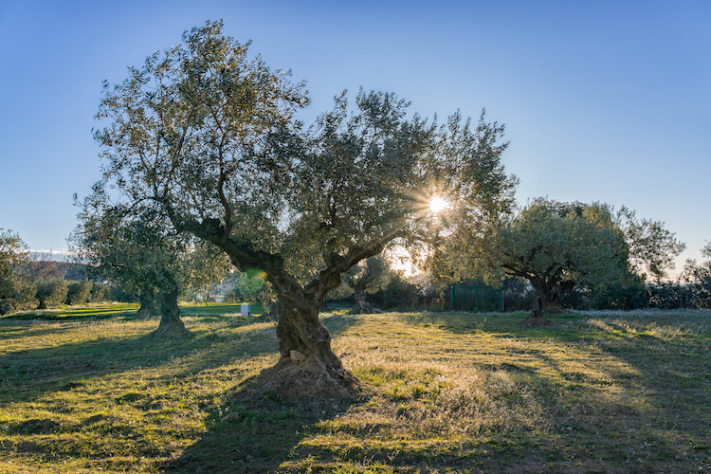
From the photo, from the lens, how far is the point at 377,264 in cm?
4166

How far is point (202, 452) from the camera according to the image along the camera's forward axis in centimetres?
758

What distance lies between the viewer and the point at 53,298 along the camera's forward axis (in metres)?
57.2

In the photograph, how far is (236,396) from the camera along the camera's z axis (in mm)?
11039

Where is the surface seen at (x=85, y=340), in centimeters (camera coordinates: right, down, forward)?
(-1461, 562, 2461)

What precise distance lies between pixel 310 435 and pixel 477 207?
22.7 ft

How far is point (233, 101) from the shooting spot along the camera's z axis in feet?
32.5

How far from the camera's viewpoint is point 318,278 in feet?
41.0

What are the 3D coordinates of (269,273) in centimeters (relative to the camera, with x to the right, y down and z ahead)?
(-220, 93, 1163)

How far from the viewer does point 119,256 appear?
10.8 meters

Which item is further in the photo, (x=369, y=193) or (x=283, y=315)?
(x=283, y=315)

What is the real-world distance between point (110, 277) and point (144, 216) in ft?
12.3

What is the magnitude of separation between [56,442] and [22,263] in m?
32.1

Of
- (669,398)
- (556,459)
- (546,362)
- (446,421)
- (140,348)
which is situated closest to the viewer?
(556,459)

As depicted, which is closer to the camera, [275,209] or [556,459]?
[556,459]

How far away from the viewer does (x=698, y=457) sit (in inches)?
278

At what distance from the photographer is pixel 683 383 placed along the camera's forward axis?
39.7ft

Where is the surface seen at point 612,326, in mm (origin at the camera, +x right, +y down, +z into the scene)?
(14419, 5019, 25453)

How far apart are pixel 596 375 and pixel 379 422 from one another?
7.73m

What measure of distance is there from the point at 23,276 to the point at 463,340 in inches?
1590

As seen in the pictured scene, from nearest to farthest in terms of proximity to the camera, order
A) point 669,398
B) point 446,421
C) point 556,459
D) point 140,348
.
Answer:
point 556,459
point 446,421
point 669,398
point 140,348

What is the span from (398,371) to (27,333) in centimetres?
2700

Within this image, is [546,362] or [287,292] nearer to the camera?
[287,292]
